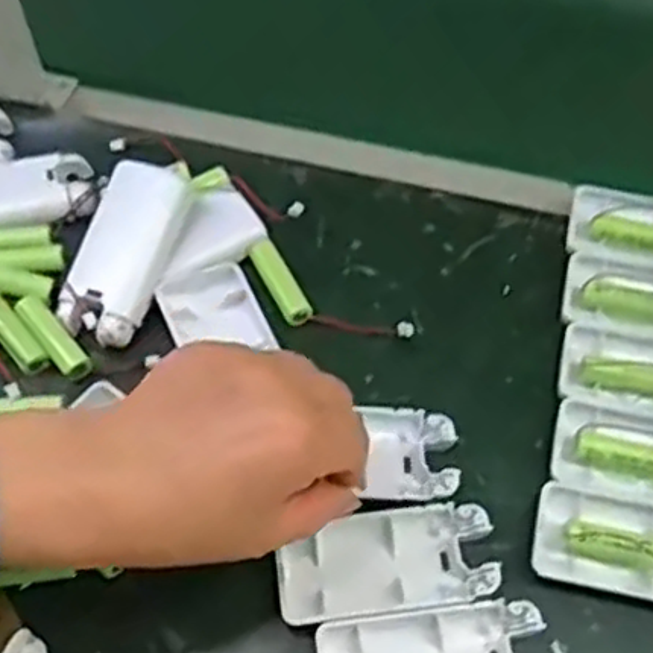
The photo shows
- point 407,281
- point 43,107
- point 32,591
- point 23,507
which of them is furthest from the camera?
point 43,107

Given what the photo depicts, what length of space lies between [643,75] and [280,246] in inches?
12.58

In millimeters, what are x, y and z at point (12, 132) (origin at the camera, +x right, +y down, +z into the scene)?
(-180, -110, 537)

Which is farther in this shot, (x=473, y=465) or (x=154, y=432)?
(x=473, y=465)

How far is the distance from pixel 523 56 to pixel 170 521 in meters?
0.46

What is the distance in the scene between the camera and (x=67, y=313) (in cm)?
46.0

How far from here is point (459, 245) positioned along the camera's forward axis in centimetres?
49.5

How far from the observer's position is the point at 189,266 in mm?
470

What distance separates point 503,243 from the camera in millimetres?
493

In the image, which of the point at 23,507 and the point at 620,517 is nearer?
the point at 23,507

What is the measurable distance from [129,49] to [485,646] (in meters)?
0.61

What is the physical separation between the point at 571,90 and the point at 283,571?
0.42 meters

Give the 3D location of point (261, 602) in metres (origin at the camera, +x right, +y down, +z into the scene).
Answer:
(-0.028, 0.120, 0.383)

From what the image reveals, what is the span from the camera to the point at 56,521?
30.5cm

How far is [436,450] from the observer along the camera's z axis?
41.9 cm

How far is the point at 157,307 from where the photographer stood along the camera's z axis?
0.46 meters

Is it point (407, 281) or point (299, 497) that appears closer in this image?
point (299, 497)

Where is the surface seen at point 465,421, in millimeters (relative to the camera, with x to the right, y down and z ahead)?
(68, 47, 438)

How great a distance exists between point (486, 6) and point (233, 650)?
1.596 ft

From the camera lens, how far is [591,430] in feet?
1.37

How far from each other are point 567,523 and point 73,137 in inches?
13.29

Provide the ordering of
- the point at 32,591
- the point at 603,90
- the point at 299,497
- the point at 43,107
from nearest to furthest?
the point at 299,497 < the point at 32,591 < the point at 43,107 < the point at 603,90

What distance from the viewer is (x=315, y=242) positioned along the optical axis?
0.49 metres
